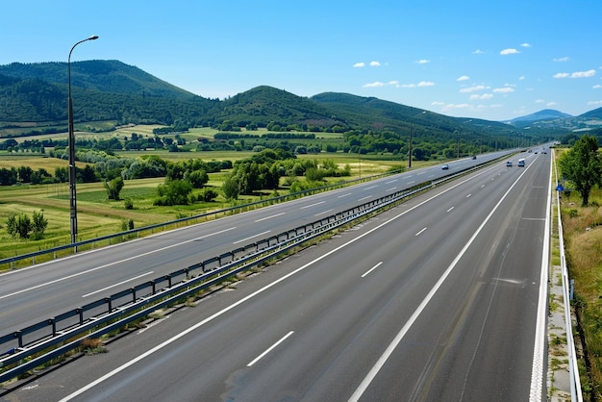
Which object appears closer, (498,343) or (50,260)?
(498,343)

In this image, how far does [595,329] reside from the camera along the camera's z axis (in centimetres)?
1678

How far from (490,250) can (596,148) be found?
32702 millimetres

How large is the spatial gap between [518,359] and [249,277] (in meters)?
12.4

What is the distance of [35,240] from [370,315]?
37.3 meters

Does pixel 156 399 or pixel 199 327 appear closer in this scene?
pixel 156 399

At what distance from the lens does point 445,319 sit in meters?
17.2

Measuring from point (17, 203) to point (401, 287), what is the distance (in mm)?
69207

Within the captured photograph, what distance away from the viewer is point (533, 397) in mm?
11727

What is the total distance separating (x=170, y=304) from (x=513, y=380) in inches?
449

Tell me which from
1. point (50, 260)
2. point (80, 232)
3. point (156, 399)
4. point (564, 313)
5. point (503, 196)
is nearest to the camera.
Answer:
point (156, 399)

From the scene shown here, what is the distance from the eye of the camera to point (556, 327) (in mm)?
16469

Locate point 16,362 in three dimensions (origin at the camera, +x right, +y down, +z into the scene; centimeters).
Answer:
(-700, 397, 1312)

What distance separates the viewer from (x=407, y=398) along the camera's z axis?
38.1ft

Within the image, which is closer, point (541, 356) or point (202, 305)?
point (541, 356)

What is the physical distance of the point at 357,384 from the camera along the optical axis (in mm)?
12352

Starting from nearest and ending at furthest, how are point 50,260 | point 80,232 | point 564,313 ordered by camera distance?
point 564,313 → point 50,260 → point 80,232

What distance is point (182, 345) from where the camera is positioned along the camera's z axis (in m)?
14.9

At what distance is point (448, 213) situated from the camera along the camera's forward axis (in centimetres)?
4434

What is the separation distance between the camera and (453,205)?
165 feet

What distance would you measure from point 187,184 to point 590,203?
1979 inches

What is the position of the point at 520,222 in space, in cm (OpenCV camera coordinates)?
(1601, 158, 3881)

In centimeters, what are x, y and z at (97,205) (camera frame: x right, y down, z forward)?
(-2775, 59, 7269)
